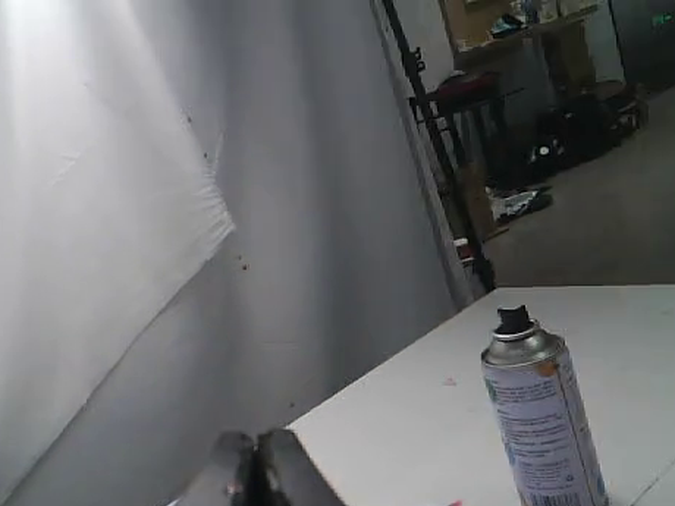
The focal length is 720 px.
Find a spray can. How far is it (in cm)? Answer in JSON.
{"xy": [543, 429], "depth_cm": 50.4}
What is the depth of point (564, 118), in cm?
496.1
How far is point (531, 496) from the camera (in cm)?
53.0
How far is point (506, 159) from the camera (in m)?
4.575
